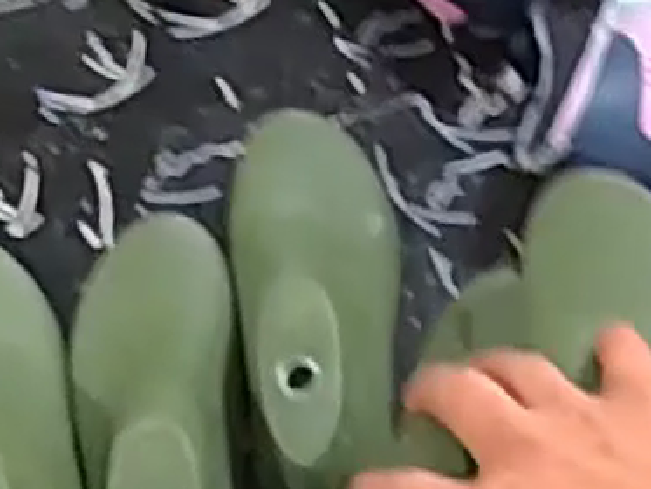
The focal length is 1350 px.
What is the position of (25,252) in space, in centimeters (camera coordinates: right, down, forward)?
(-14.2, 0.3, 64.9)

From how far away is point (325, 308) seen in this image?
521 mm

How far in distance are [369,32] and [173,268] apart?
19.2 centimetres

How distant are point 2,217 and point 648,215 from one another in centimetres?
32.1

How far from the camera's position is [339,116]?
683 mm

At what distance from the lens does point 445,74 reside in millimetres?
692

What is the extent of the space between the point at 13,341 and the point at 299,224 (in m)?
0.130

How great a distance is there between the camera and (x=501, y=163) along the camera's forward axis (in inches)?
25.99

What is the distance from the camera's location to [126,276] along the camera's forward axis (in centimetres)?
60.1

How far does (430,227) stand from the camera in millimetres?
640

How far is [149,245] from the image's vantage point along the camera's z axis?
2.016 feet

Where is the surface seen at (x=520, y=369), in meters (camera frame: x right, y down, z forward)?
(0.063, 0.040, 0.433)

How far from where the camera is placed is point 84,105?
700 mm

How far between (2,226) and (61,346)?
0.100 metres

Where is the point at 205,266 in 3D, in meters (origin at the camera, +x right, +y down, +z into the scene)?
(-0.053, 0.009, 0.598)

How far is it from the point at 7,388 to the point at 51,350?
4.0 cm

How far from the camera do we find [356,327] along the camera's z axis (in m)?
0.546
